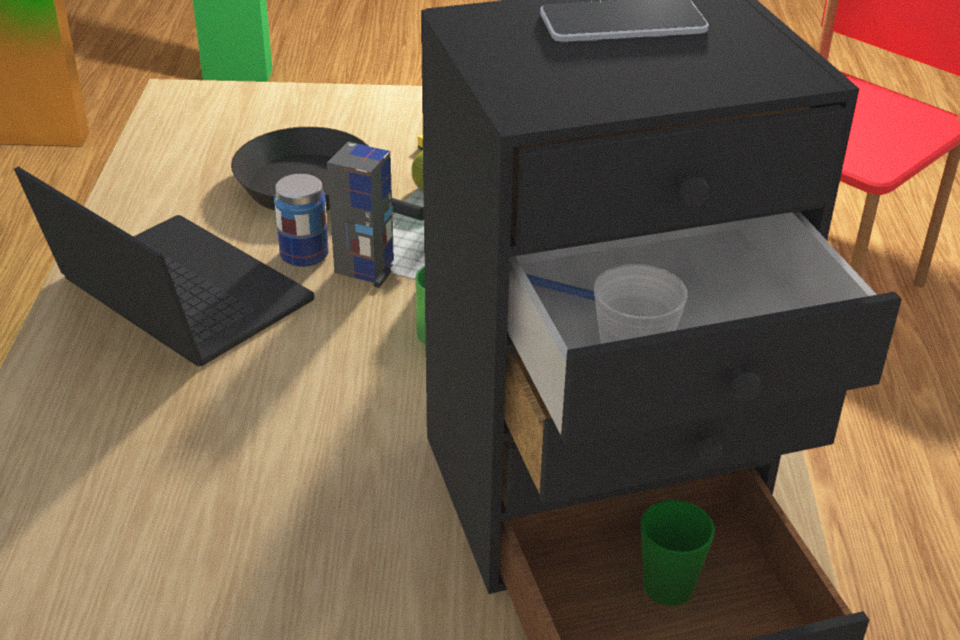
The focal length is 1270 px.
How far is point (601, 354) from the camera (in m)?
1.076
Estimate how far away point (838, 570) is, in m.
2.430
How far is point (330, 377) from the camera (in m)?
1.765
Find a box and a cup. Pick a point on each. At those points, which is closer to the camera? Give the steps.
Box: pixel (361, 210), depth ≈ 187.2 cm
Cup: pixel (678, 534), depth ≈ 144.6 cm
Depths: 144.6 < 187.2
Answer: cup
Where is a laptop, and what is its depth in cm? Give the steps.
Pixel: (142, 282)
Edge pixels: (26, 196), (259, 331)
Size in the image = √((259 − 26)² + (331 − 196)²) = 269 px
Real size ≈ 38.6 cm
Distance from the camera = focal length × real size / size in the image = 1270 × 38.6 / 269 = 182.2 cm
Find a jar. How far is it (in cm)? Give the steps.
Pixel: (301, 220)
Edge pixels: (297, 174), (306, 266)
Size in the image = √((306 − 297)² + (266 − 174)²) = 92 px
Real size ≈ 14.2 cm
Distance from the camera = focal length × real size / size in the image = 1270 × 14.2 / 92 = 196.0 cm
